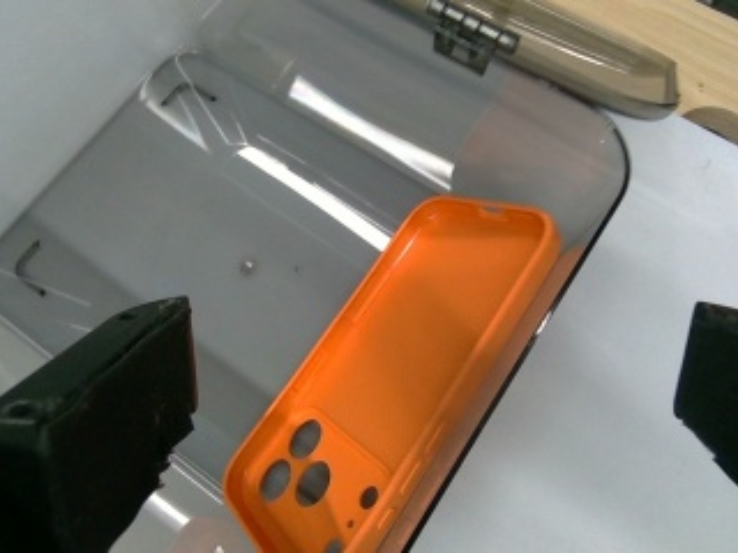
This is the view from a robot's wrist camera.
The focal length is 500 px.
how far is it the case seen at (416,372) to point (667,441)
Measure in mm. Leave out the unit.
110
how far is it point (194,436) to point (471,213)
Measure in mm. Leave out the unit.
153
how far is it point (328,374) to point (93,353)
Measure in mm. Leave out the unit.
155
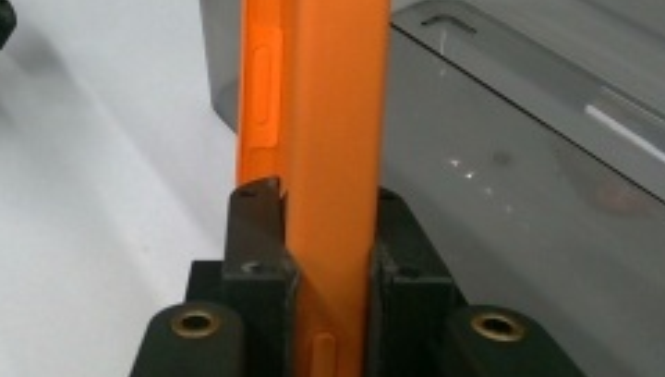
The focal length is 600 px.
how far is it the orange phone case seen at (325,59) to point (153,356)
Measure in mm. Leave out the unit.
40
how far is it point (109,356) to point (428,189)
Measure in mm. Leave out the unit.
115
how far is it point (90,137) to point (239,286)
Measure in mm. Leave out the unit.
215
